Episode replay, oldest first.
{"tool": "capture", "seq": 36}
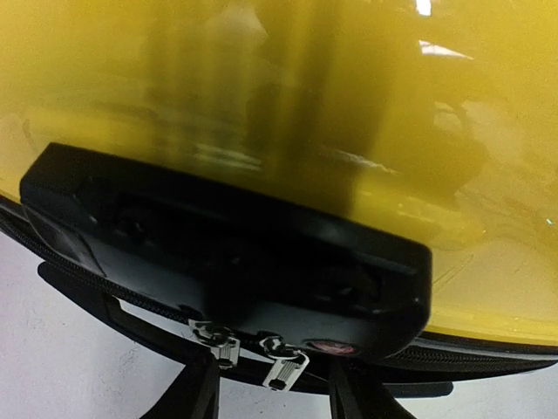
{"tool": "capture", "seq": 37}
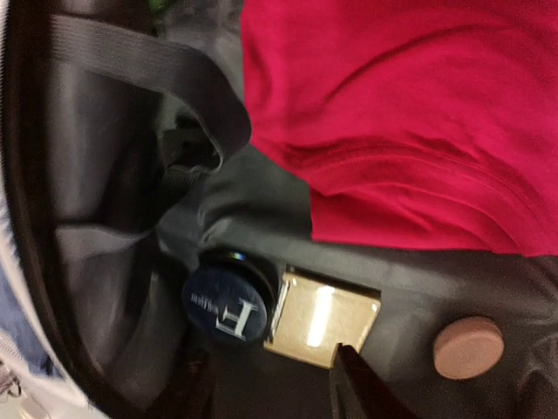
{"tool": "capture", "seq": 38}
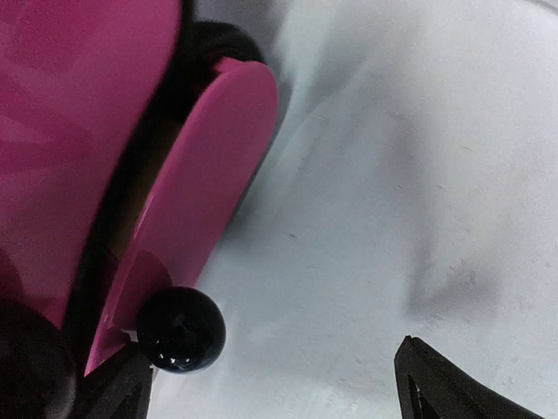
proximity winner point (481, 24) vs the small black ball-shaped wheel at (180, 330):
small black ball-shaped wheel at (180, 330)
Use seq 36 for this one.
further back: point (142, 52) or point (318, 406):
point (318, 406)
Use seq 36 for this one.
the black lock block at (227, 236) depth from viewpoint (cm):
4.3
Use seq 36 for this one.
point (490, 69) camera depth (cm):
3.1
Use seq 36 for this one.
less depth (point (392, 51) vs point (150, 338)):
point (392, 51)
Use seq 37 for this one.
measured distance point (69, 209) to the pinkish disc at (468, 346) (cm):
26.5
